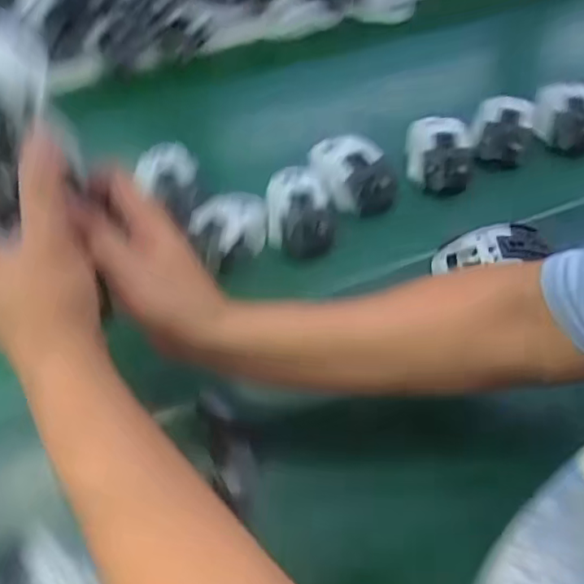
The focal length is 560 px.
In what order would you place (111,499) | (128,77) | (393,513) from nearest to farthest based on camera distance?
(111,499), (393,513), (128,77)

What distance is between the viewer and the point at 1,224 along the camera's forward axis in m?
0.320

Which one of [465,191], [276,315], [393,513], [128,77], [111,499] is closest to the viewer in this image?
[111,499]

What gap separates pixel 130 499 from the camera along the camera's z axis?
27.2cm

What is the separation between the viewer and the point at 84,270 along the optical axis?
1.037 feet

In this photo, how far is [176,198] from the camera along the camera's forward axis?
0.577m

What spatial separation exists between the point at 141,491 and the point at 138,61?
0.693 metres

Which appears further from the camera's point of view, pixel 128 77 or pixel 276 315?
pixel 128 77

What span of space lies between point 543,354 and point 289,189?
0.960 ft

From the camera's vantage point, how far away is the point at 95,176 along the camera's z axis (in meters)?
0.372

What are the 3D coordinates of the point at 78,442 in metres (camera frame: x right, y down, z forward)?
(-0.105, 0.073, 0.273)

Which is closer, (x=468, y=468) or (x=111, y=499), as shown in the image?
(x=111, y=499)

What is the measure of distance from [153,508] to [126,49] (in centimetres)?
69.2

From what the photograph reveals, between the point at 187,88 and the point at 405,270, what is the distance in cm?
47.3

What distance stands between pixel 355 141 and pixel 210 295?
34.4 cm

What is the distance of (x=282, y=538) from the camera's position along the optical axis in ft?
1.380

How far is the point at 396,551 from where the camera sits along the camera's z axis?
422 mm

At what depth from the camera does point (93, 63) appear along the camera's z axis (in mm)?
822

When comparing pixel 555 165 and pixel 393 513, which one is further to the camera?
pixel 555 165

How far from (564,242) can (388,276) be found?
0.703 ft

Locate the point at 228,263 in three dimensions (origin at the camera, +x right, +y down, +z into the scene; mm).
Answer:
(-62, -28, 549)

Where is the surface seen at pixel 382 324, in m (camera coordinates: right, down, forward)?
(0.061, 0.022, 0.374)

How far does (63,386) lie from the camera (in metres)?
0.280
